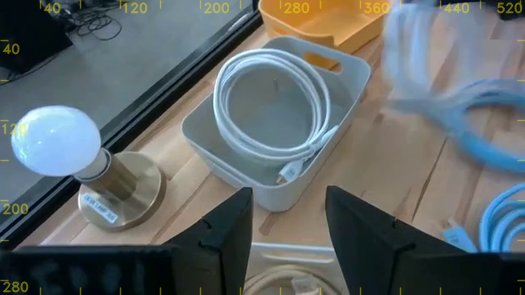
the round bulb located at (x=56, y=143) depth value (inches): 8
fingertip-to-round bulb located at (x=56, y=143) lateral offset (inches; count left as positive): 7
